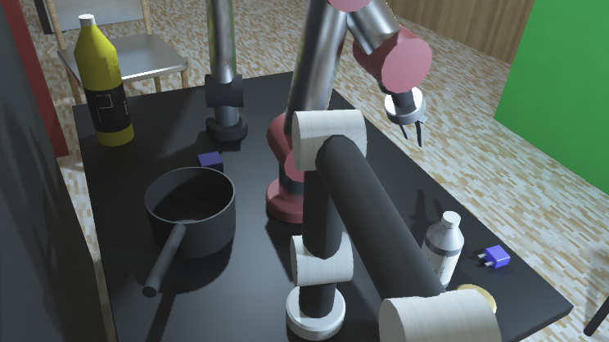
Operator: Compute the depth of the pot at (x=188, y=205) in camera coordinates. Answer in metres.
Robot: 0.986
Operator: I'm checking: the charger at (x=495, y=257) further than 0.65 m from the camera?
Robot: Yep.
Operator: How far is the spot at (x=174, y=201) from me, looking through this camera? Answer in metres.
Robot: 0.973
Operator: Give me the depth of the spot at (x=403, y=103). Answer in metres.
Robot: 0.895
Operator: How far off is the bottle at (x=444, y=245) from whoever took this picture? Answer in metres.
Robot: 0.769
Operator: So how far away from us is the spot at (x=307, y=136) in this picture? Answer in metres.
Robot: 0.547
